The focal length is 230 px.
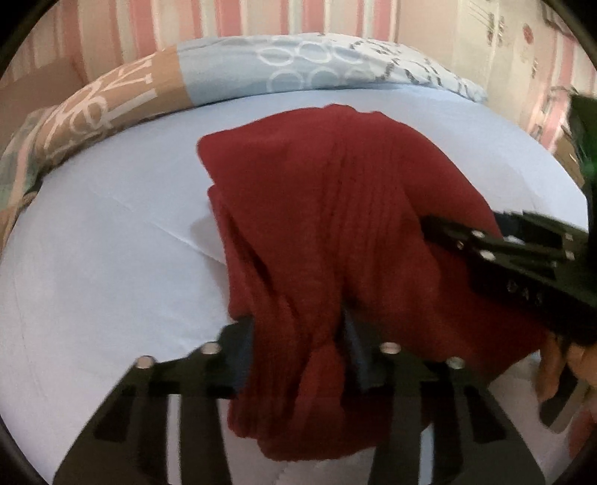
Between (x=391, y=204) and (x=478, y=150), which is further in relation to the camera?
(x=478, y=150)

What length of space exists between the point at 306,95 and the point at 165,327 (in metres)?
0.53

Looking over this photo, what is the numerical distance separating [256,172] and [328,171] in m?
0.04

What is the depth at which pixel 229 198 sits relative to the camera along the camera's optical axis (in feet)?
0.41

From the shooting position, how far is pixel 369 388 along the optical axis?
61mm

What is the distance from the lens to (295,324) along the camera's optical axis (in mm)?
103

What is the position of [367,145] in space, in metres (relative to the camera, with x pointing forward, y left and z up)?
(0.144, -0.048, 0.068)

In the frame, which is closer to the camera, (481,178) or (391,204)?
(391,204)

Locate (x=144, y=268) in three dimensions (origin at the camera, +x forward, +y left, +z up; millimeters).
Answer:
(167, 134, -21)

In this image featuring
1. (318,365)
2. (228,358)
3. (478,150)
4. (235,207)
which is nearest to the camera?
(228,358)

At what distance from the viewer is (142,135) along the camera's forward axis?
37.0 cm

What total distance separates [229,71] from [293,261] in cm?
53.2

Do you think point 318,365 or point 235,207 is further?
point 235,207

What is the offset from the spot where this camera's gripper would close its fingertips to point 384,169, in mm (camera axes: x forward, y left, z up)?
(8, -57, 85)

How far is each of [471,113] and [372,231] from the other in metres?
0.76

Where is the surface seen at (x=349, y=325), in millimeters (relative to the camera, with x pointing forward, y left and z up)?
(94, -22, -35)

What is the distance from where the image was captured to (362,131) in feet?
0.49

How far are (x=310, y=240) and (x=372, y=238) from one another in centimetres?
3.5

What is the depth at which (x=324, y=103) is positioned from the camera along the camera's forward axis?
412 mm

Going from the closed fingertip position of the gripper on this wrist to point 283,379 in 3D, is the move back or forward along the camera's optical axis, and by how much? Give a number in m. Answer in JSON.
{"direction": "back", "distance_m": 0.037}

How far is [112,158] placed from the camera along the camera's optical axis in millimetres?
320

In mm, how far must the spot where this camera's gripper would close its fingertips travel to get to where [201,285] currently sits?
77

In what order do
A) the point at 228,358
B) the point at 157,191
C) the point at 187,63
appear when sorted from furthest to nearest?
the point at 187,63, the point at 157,191, the point at 228,358

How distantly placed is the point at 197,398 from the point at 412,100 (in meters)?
0.70

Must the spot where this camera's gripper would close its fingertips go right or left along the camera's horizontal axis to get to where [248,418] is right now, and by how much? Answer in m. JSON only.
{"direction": "left", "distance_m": 0.023}

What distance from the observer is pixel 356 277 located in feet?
0.38

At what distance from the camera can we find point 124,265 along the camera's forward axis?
168mm
